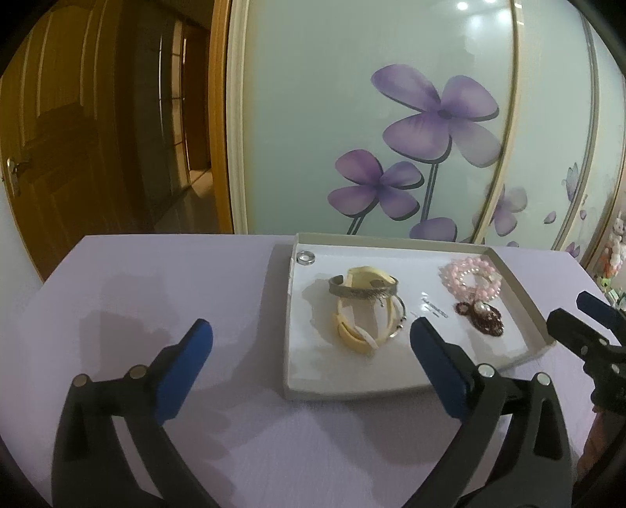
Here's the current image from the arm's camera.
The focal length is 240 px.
How far back is pixel (139,227) relative to pixel (309,360), as seen by the camera?
(1) 72 inches
(2) 49 inches

2

Estimate how far from the lens the lilac table @ (157,297) is.
(1) 9 inches
(2) 4 inches

1

How far into the scene is pixel (348,358), counting from the camera?
(1) 7 inches
(2) 22 inches
(3) 10 inches
(4) 15 inches

1

Pixel (310,344) or pixel (483,83): which one is nearer the camera?
(1) pixel (310,344)
(2) pixel (483,83)

1

If you measured straight from the lilac table @ (157,297) to pixel (139,227) with a ruler, what would you get?
(1) 98 inches
(2) 43 inches
(3) 65 inches
(4) 29 inches

3

depth of pixel (409,376)
(1) 7 inches
(2) 3 inches

1

Depth estimate for pixel (362,53), please.
(1) 16 inches
(2) 24 inches

1

